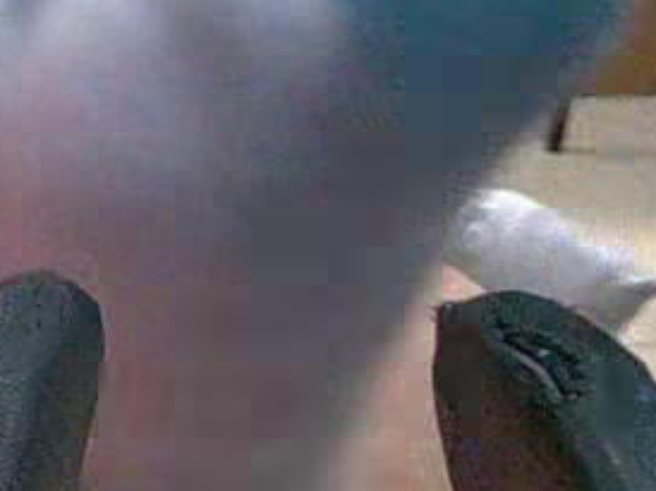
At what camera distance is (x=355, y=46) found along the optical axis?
26.4 centimetres

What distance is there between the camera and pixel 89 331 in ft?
0.305

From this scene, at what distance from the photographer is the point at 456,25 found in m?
0.262

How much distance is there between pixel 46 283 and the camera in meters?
0.091

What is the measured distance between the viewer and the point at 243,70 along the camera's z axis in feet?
0.882

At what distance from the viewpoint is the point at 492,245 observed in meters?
0.937

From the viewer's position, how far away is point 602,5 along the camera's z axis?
0.860 feet

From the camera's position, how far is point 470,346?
0.304 ft

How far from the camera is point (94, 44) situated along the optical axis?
276 millimetres

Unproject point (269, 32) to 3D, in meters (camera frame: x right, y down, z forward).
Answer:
(-0.016, -0.057, 0.263)
